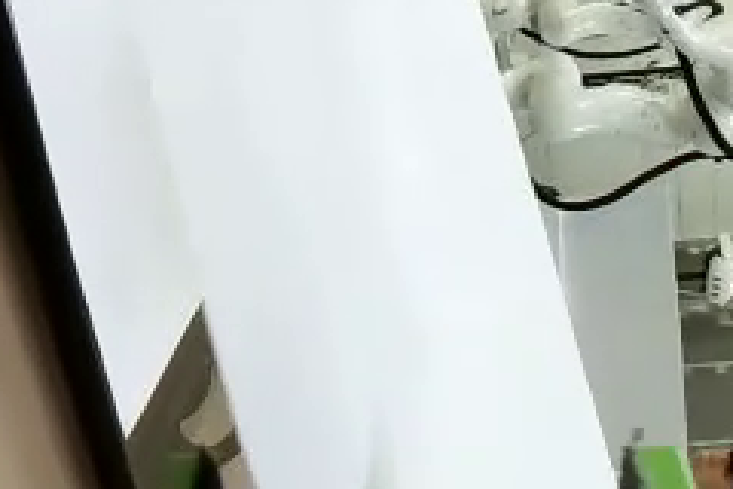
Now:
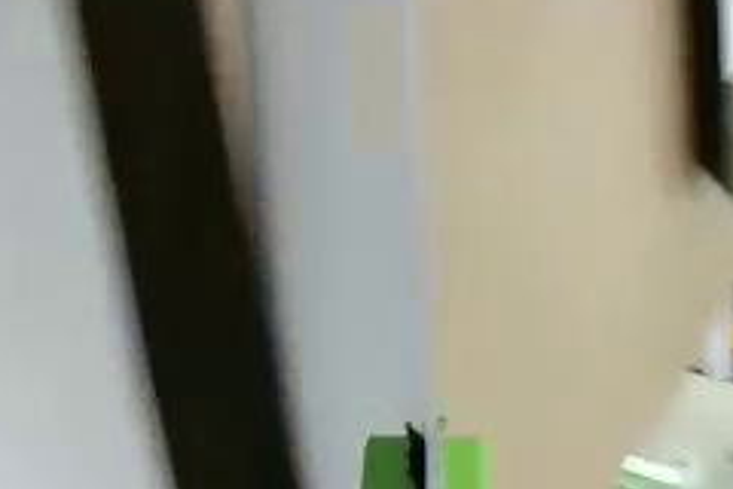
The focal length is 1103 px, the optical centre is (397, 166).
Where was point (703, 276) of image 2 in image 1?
out of view
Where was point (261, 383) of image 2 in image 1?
out of view
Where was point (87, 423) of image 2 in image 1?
out of view
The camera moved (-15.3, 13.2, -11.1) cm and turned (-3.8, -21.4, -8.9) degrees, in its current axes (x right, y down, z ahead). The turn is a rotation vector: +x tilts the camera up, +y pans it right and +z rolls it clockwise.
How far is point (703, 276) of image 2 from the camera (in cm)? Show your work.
Same point in image 1: out of view, so can't triangulate
Depth ≈ 73.9 cm
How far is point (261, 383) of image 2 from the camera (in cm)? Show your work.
Same point in image 1: out of view, so can't triangulate
Depth ≈ 29.0 cm
